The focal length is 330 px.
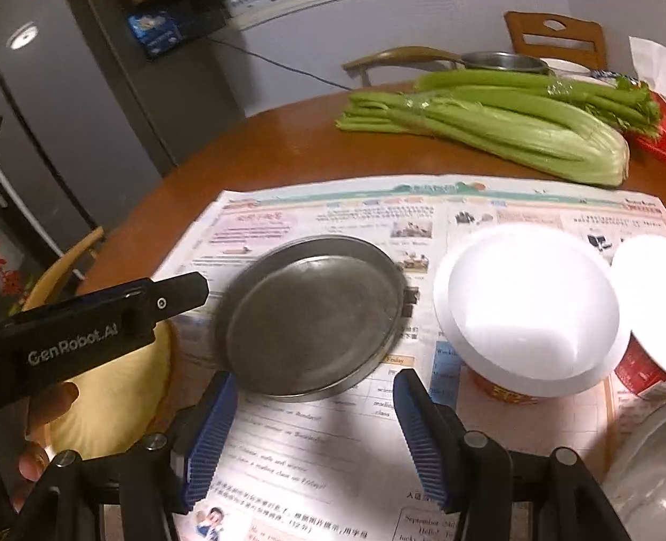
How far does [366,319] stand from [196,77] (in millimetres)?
1219

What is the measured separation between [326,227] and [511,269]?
0.570ft

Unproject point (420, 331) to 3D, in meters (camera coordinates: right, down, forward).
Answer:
(0.056, 0.038, 0.199)

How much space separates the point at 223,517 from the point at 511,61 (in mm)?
724

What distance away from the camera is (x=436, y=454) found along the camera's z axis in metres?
0.07

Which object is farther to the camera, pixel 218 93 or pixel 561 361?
pixel 218 93

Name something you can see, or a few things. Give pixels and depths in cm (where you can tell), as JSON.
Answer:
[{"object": "round steel plate", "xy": [311, 313], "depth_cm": 23.4}, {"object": "grey fridge", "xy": [55, 105]}, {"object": "yellow plate", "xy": [124, 398], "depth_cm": 18.3}]

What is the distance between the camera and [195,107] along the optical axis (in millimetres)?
1001

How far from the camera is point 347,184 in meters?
0.35

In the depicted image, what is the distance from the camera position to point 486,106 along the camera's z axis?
0.32m

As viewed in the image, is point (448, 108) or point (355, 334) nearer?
point (355, 334)

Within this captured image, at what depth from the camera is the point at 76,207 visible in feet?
3.16

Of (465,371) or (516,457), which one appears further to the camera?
(465,371)

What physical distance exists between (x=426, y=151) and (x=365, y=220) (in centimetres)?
14.5

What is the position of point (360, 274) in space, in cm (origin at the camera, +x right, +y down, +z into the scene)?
(2.1, 0.3, 24.6)

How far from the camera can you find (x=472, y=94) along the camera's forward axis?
0.33m

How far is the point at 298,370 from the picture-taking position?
0.20 meters

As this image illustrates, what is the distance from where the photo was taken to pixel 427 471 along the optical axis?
72 mm
